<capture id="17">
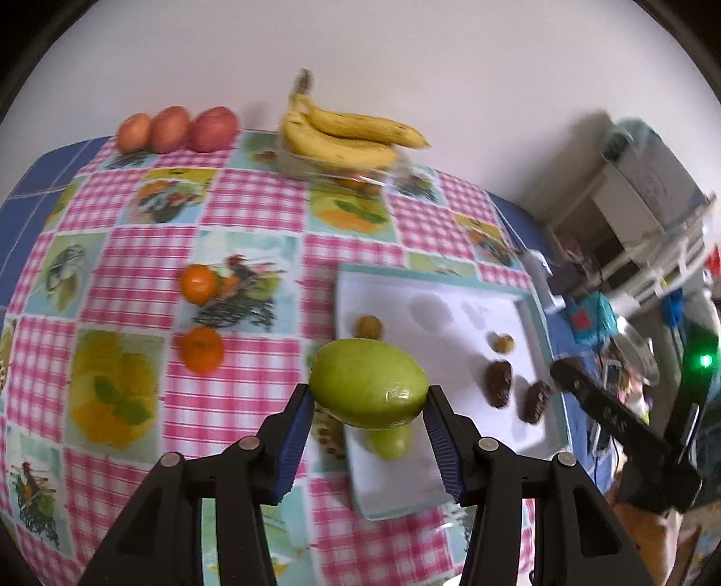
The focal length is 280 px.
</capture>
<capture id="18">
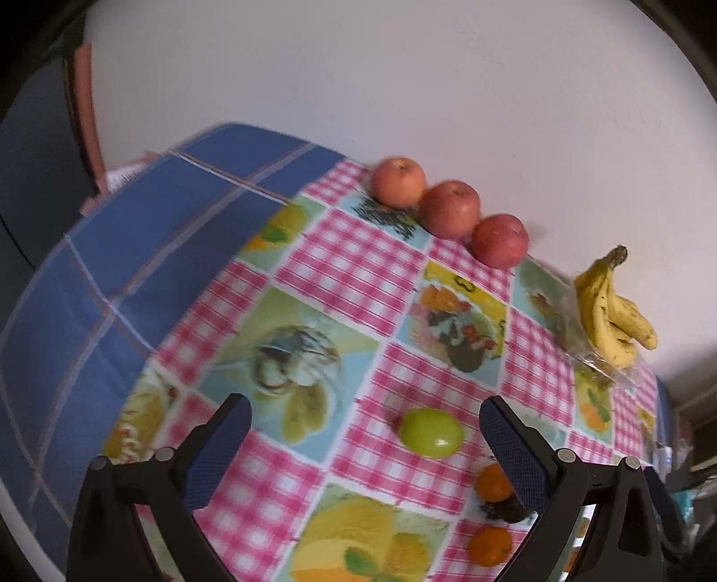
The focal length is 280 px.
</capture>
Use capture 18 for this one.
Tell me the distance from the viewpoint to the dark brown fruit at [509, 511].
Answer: 16.6 centimetres
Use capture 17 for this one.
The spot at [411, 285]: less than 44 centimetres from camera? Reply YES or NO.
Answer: YES
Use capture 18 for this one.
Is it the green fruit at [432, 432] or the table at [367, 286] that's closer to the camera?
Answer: the green fruit
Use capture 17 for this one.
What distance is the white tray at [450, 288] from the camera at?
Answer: 32.3 centimetres
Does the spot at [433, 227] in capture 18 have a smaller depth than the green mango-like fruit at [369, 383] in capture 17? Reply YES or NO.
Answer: NO
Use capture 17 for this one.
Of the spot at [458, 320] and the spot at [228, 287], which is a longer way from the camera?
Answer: the spot at [458, 320]
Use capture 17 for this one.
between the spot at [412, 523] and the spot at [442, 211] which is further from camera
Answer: the spot at [442, 211]
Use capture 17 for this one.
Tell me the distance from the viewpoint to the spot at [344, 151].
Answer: 30.0 centimetres
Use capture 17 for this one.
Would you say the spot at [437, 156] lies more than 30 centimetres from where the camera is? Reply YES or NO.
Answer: YES
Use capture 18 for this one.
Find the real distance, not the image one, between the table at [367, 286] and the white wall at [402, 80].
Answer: 29.2 centimetres
